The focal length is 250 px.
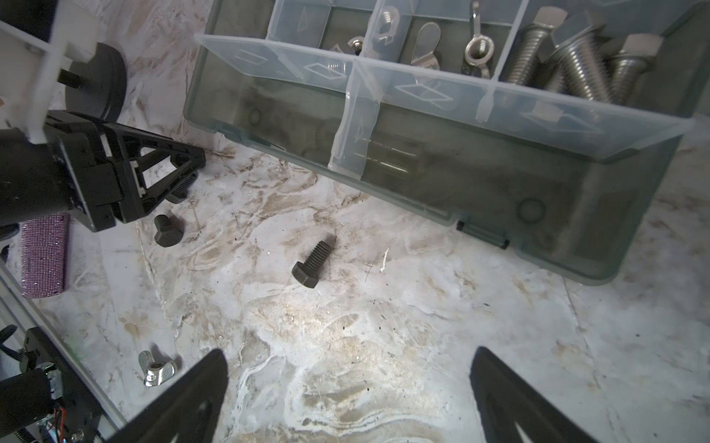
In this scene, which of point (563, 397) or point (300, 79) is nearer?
point (563, 397)

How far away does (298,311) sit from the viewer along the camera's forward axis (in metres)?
0.219

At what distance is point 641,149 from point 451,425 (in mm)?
186

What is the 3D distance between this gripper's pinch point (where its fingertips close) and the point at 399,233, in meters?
0.109

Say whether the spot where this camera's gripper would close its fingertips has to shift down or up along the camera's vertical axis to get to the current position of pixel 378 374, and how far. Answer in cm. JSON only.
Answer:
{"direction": "down", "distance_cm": 6.1}

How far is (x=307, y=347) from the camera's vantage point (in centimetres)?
21.5

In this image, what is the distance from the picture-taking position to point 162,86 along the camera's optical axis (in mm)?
296

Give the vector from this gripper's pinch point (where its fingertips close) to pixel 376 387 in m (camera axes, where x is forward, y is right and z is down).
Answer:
(0.097, 0.020, 0.070)

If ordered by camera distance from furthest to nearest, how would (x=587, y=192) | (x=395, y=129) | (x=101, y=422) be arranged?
(x=101, y=422) → (x=395, y=129) → (x=587, y=192)

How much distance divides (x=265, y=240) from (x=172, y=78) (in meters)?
0.221

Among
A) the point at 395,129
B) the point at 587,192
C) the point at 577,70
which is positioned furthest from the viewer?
the point at 395,129

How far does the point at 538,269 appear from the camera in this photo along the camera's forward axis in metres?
0.157

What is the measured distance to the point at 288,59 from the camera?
0.179 m

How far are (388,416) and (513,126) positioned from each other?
0.207 metres

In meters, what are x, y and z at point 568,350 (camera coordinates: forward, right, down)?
(0.150, 0.132, 0.074)

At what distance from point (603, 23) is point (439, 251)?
13.8cm

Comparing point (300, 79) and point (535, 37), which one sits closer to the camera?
point (535, 37)

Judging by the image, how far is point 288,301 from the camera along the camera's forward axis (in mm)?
223

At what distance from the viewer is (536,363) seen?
6.13 inches

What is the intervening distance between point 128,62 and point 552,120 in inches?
18.05

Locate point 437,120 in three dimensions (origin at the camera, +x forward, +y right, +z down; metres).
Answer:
(0.180, 0.064, -0.067)

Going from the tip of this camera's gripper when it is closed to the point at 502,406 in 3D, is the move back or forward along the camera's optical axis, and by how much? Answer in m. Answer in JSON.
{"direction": "back", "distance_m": 0.018}

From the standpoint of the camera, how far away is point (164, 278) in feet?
0.933

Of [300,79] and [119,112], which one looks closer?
[300,79]

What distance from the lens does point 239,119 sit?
0.246 metres

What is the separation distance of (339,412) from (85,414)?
36.5 centimetres

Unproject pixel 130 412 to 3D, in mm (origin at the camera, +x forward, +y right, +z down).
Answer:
(301, -265, 219)
